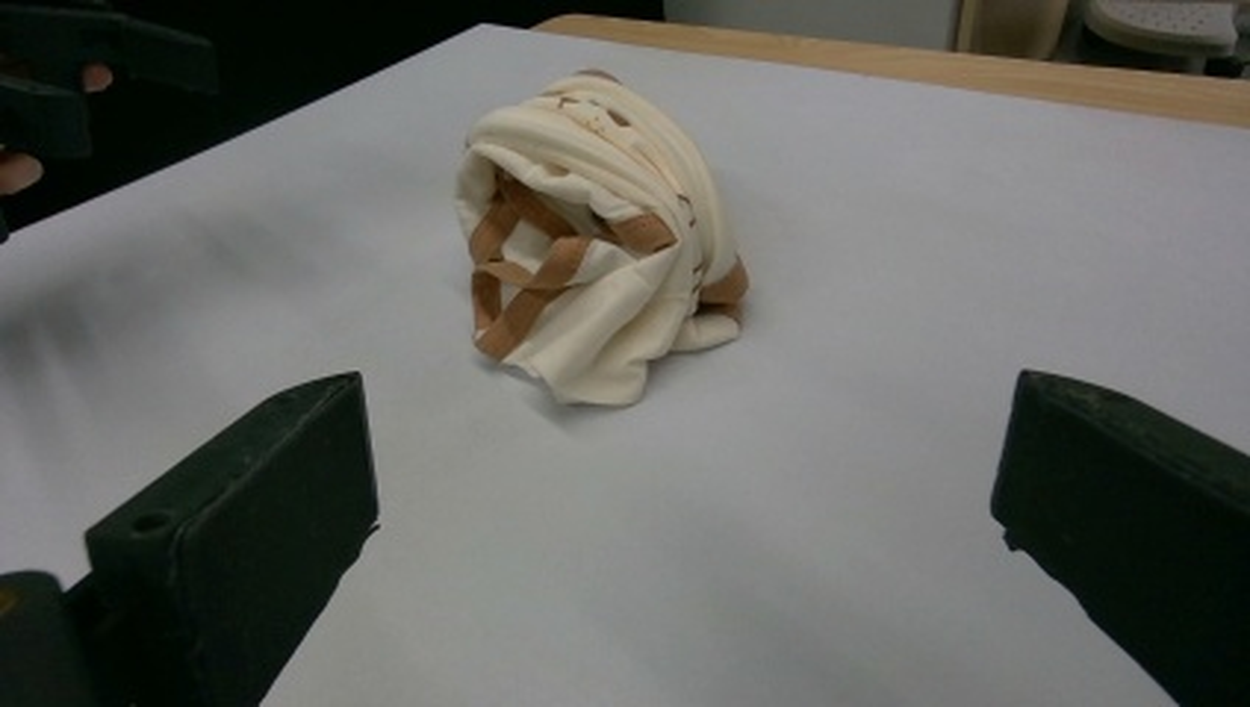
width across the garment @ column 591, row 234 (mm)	96
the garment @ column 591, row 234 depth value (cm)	23
